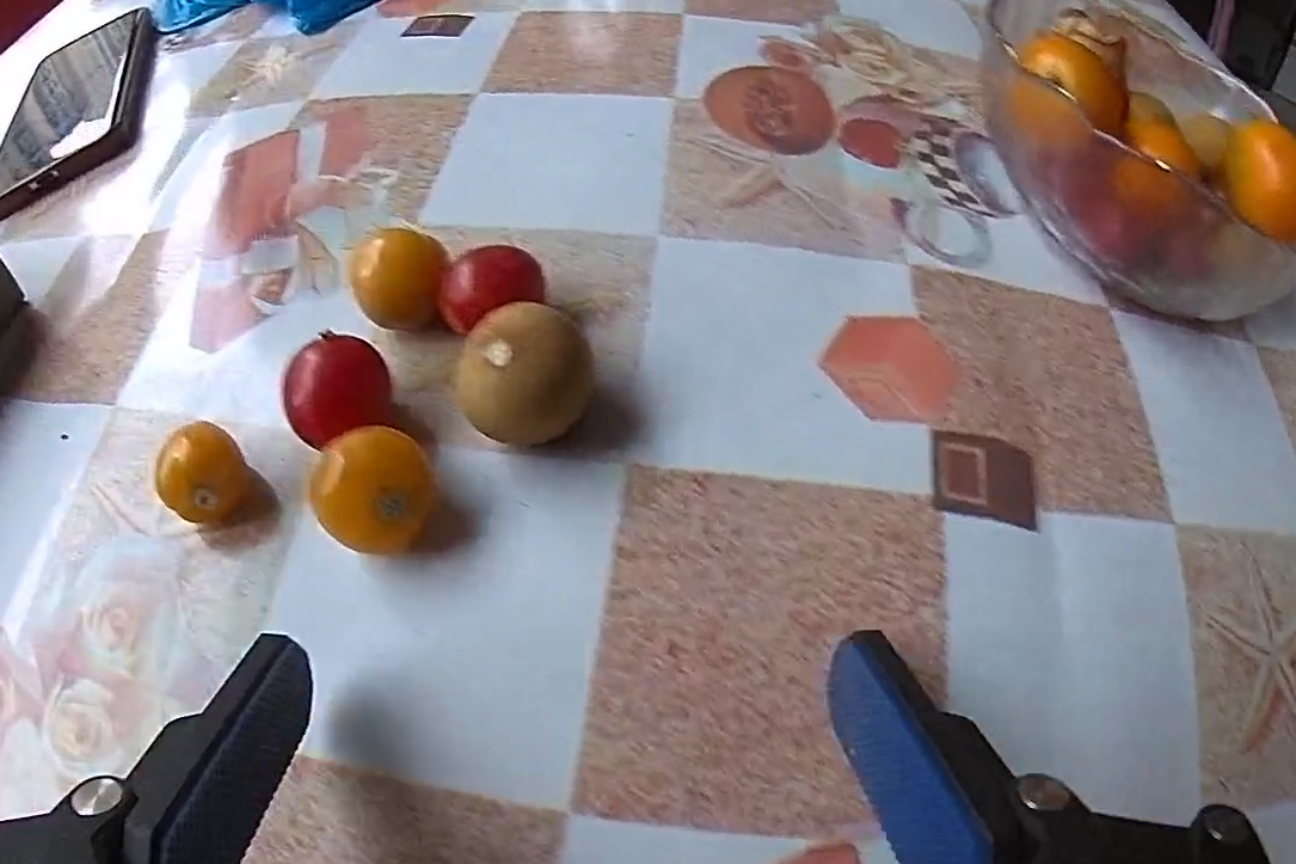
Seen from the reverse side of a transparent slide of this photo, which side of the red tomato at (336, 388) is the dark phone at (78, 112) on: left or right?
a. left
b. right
b.
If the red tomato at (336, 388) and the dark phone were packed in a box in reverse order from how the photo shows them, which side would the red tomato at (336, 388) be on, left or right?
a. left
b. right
a.
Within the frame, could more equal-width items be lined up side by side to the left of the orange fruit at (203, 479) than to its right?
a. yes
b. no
b.
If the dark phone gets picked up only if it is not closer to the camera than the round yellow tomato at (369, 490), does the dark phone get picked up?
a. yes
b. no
a.
